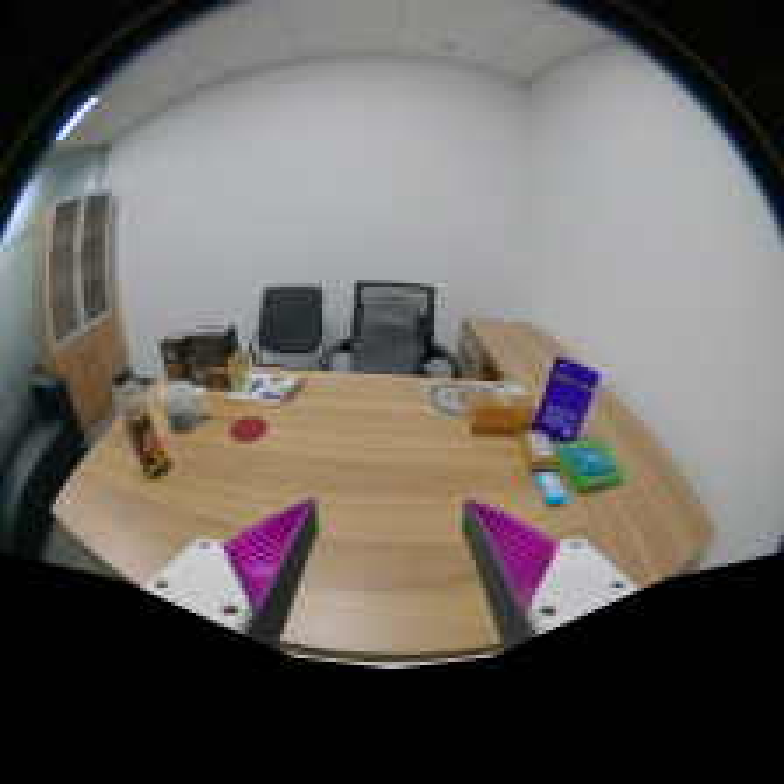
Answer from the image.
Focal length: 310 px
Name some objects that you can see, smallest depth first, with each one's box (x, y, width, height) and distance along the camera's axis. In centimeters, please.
- blue and white box: [536, 472, 31, 36]; 52.0 cm
- white mug: [161, 382, 45, 52]; 56.3 cm
- small tan packet: [518, 430, 42, 42]; 58.4 cm
- green packet: [553, 441, 70, 53]; 58.5 cm
- red round coaster: [231, 416, 35, 25]; 63.4 cm
- purple box: [532, 357, 66, 84]; 64.8 cm
- orange-brown box: [466, 392, 70, 46]; 66.1 cm
- dark brown box: [189, 326, 49, 31]; 69.4 cm
- dark brown box: [161, 329, 28, 53]; 70.3 cm
- dark brown box: [189, 350, 56, 42]; 73.3 cm
- magazine: [231, 374, 70, 28]; 79.3 cm
- black office chair: [322, 280, 140, 98]; 142.4 cm
- black office chair: [248, 287, 78, 81]; 165.9 cm

